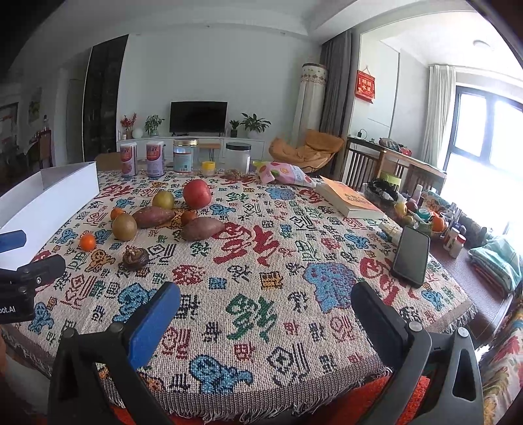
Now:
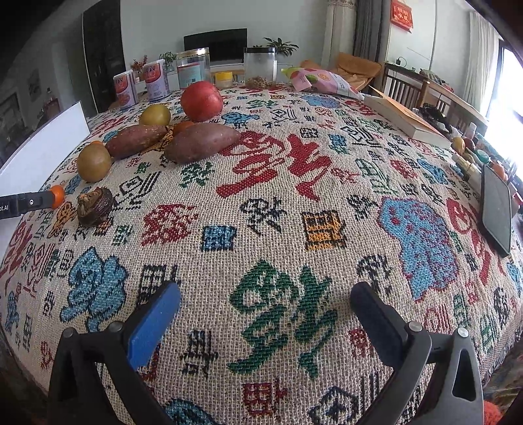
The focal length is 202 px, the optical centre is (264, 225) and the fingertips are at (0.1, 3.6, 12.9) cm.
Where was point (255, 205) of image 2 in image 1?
[235, 268]
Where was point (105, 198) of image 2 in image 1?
[145, 255]
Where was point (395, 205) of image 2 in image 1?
[316, 266]
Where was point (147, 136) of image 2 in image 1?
[163, 217]
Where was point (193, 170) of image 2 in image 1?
[197, 246]
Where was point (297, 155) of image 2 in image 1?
[259, 240]
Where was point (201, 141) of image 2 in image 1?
[203, 230]
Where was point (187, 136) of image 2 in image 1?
[194, 225]
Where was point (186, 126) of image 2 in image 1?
[192, 218]
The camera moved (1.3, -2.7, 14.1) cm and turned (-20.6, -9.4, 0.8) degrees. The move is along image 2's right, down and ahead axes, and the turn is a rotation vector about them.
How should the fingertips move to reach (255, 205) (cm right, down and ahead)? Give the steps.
Same point in image 1: (235, 268)
Lens distortion: too large to triangulate
Estimated depth ≈ 15.6 cm
Right of the camera = (x − centre x) × depth / focal length = (255 − 264) × 15.6 / 202 = -0.7 cm
Down from the camera = (y − centre y) × depth / focal length = (205 − 225) × 15.6 / 202 = -1.5 cm
Offset = (right, down, depth) − fingertips = (-0.7, -1.5, 15.6) − (0.1, 3.6, 12.9) = (-0.8, -5.1, 2.7) cm
Is that point where the fingertips would close? no
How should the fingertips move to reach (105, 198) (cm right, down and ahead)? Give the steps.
Same point in image 1: (145, 255)
Lens distortion: too large to triangulate
Estimated depth ≈ 13.6 cm
Right of the camera ≈ -14.0 cm
Down from the camera ≈ -2.3 cm
Offset = (right, down, depth) − fingertips = (-14.0, -2.3, 13.6) − (0.1, 3.6, 12.9) = (-14.1, -5.9, 0.7) cm
Is that point where the fingertips would close? no
